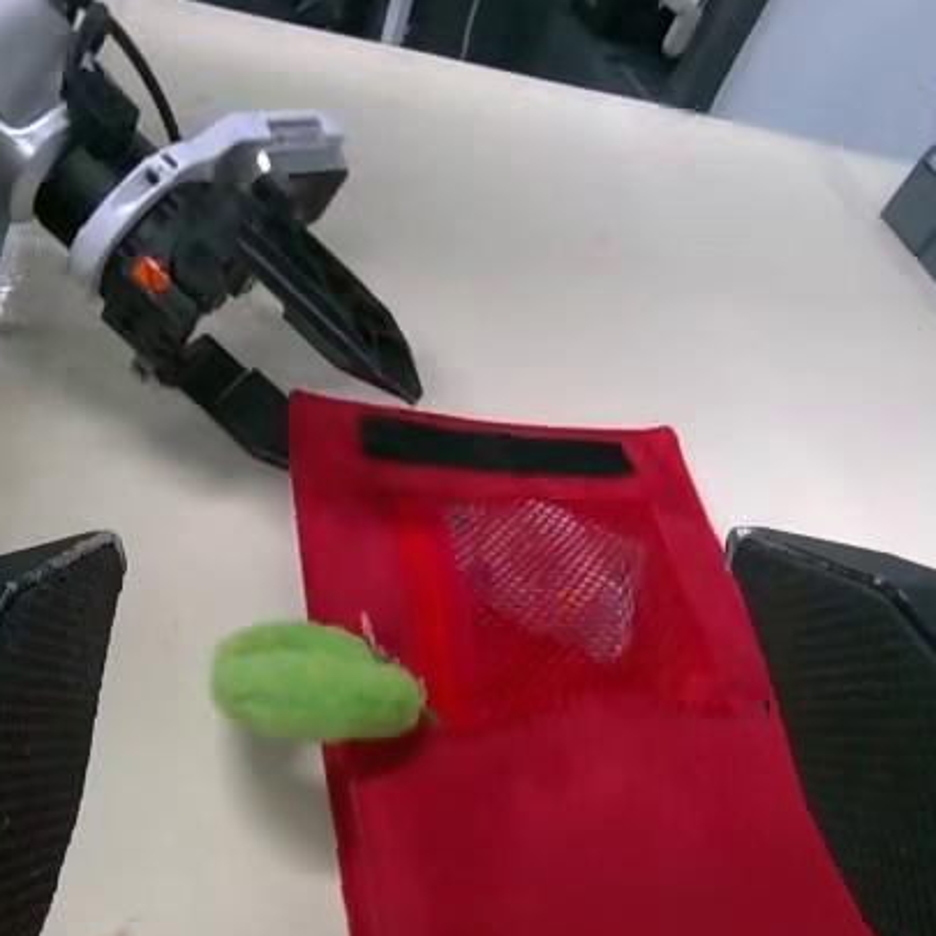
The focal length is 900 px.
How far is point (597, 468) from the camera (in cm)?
39.7
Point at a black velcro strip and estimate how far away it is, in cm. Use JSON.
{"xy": [389, 440], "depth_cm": 38.3}
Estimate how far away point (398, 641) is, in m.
0.32
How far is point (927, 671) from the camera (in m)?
0.07
